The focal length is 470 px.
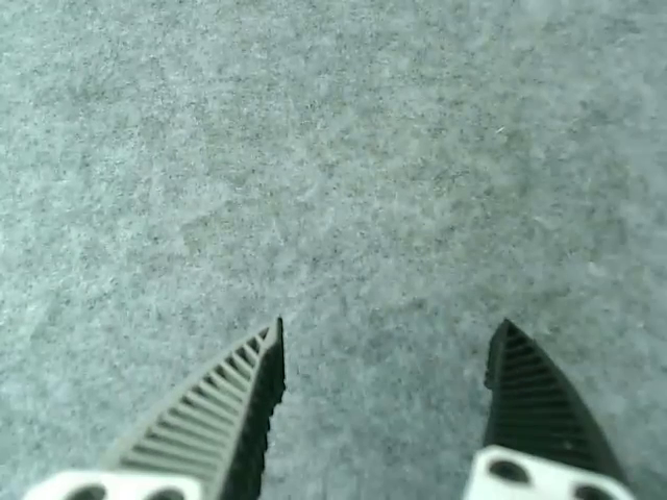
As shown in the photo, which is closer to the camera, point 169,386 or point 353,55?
point 169,386

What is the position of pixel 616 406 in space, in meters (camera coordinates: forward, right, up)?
(0.142, 0.086, -0.047)

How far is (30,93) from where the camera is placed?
0.702 feet

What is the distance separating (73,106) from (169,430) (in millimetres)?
177

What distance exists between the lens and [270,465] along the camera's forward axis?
148 millimetres

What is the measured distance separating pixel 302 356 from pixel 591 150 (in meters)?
0.127

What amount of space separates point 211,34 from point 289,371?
0.504 feet

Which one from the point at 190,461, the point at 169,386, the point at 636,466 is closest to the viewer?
the point at 190,461

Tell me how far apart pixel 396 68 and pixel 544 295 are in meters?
0.107

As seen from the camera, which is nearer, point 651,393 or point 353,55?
point 651,393

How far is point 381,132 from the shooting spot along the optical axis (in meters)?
0.185

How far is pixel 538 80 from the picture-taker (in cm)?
18.4

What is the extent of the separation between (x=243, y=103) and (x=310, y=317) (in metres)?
0.096

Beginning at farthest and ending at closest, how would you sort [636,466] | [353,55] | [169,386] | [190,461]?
[353,55] → [169,386] → [636,466] → [190,461]

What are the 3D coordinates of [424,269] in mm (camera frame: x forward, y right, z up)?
(164, 33, -6)

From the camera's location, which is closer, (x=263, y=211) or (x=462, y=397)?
(x=462, y=397)

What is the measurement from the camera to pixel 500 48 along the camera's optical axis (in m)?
0.192

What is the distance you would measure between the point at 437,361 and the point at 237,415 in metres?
0.083

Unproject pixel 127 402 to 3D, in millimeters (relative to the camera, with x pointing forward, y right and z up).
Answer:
(160, -69, -51)

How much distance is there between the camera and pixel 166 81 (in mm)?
206

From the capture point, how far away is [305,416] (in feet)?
0.498

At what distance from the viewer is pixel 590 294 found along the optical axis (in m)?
0.154

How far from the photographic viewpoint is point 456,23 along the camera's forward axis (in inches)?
7.82
